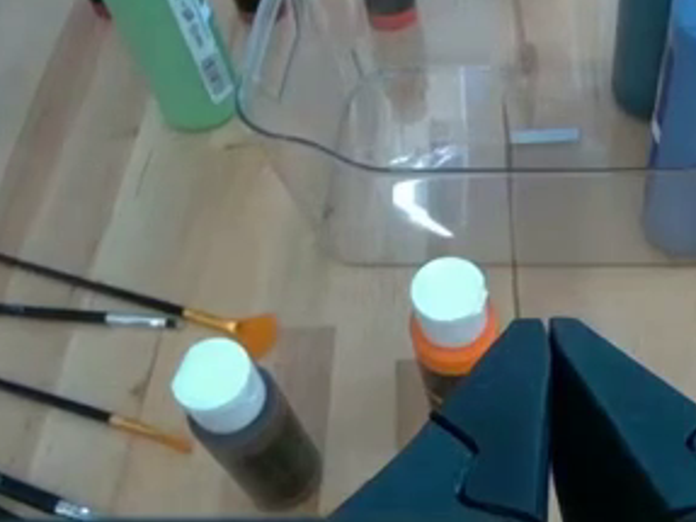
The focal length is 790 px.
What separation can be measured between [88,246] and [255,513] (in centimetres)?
18.5

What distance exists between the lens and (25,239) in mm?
468

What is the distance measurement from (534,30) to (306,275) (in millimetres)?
223

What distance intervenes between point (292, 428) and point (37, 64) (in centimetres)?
35.9

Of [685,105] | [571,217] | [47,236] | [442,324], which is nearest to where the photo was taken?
[442,324]

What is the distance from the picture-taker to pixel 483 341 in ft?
0.95

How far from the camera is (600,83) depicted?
0.45 m

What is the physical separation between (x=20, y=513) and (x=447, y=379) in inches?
7.95

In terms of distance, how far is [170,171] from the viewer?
47.7cm

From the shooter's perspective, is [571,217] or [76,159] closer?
[571,217]

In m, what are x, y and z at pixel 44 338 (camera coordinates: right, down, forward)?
(-0.148, 0.038, 0.426)

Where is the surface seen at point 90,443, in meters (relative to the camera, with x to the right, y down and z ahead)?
(-0.114, 0.082, 0.388)

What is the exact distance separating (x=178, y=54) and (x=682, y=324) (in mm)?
302

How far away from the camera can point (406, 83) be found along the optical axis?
1.585 ft

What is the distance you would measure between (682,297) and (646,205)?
6.7cm

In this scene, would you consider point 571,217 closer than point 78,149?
Yes

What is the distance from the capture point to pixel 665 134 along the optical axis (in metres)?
0.33

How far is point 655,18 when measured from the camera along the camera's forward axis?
1.211 ft

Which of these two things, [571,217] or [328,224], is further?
[328,224]

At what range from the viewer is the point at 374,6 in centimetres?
49.7

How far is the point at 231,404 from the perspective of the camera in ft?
0.90

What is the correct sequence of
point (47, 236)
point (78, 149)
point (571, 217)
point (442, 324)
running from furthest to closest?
point (78, 149) → point (47, 236) → point (571, 217) → point (442, 324)

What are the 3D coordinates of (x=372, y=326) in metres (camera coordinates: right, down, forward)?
(0.014, 0.032, 0.392)
